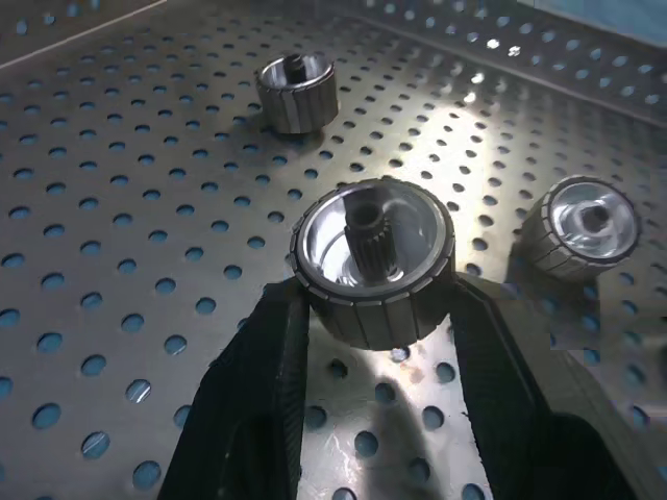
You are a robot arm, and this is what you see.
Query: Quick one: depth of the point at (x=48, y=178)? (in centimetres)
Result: ~15.3 centimetres
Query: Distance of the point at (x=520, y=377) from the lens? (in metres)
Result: ~0.066 metres
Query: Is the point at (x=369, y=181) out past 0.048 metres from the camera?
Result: yes
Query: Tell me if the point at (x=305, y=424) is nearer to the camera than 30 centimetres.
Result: yes
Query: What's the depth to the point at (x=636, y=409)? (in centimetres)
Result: ~12.8 centimetres
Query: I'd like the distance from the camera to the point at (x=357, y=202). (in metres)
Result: ~0.109 metres
